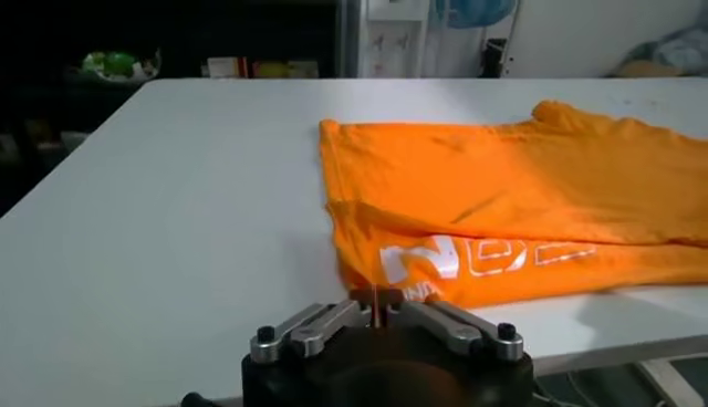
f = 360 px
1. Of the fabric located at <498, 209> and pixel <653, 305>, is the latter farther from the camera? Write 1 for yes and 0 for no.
0
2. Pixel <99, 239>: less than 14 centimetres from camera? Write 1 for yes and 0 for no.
0
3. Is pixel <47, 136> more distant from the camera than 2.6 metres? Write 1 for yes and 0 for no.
0
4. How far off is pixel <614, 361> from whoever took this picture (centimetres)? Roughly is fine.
25 centimetres
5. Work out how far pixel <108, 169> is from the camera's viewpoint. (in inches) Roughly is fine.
16 inches
